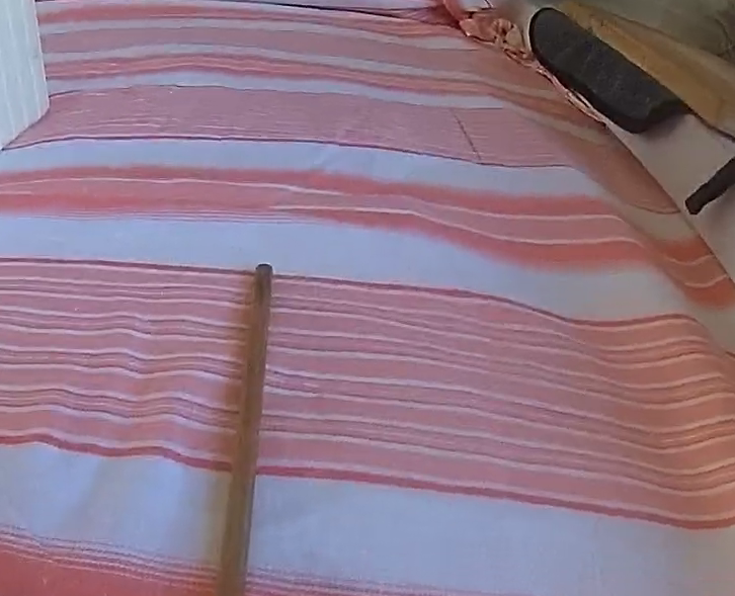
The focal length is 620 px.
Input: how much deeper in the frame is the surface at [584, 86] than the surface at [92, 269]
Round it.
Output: 0.22 meters.
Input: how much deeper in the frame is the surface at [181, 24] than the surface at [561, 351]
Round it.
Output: 0.31 meters.
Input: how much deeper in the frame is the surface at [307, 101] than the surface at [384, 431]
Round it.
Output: 0.19 meters.
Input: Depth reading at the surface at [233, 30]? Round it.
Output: 0.49 meters.
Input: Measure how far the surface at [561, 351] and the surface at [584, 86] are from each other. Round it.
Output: 0.29 meters.
